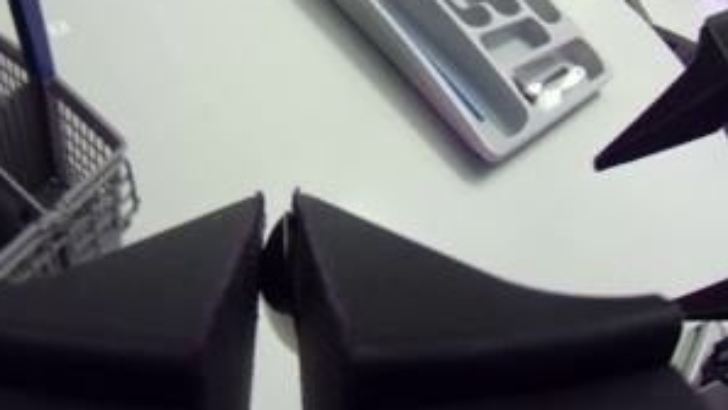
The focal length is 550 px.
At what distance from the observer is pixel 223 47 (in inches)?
19.25

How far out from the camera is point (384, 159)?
48.2 centimetres

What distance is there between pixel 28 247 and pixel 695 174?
721 mm

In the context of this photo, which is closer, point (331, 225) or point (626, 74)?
point (331, 225)

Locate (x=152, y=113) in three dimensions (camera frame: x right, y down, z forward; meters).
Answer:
(-0.172, -0.071, 0.423)

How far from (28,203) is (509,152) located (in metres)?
0.403

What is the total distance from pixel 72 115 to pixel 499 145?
1.174 ft

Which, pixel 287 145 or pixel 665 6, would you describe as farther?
pixel 665 6

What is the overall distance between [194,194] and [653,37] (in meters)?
0.789

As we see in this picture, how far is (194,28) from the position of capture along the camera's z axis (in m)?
0.488

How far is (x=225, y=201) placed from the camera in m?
0.408

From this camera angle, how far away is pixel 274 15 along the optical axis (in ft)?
1.752

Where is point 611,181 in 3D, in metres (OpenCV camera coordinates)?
(0.274, -0.013, 0.572)

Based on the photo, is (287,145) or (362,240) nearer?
(362,240)

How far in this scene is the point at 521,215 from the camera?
1.643ft

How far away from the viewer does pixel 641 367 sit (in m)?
0.049

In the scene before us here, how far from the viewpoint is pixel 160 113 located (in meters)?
0.426

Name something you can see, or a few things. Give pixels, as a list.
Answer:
- organizer (460, 3)
